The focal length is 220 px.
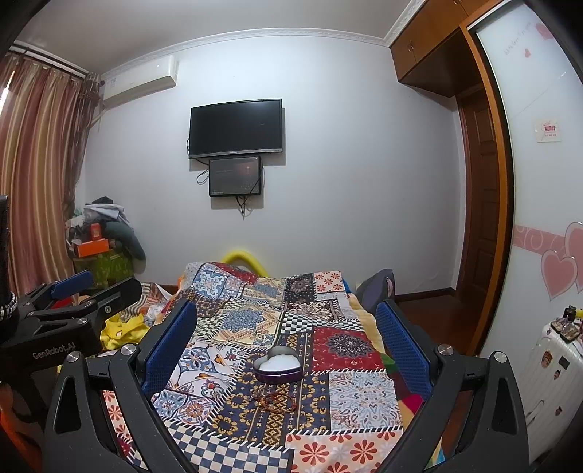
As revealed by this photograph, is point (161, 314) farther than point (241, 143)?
No

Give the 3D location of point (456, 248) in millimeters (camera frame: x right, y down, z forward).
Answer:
(1705, 79, 1758)

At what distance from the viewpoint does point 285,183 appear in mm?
1654

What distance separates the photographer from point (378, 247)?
1.749 meters

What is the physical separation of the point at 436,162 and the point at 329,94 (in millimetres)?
1120

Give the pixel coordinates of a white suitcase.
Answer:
(547, 382)

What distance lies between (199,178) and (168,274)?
0.868 meters

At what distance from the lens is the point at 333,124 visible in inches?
61.65

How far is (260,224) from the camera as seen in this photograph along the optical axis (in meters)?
1.712

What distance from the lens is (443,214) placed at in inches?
66.80

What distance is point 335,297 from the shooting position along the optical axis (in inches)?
36.32

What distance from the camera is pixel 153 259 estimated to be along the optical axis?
1759 millimetres

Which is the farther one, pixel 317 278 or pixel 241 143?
pixel 241 143

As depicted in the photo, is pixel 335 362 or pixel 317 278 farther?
pixel 317 278

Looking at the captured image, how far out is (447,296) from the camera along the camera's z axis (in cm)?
182.5

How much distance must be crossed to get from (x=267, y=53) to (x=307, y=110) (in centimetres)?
68.4

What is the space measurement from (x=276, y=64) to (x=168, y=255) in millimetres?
1880

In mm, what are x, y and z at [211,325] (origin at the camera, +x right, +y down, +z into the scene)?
(-214, 252, 609)
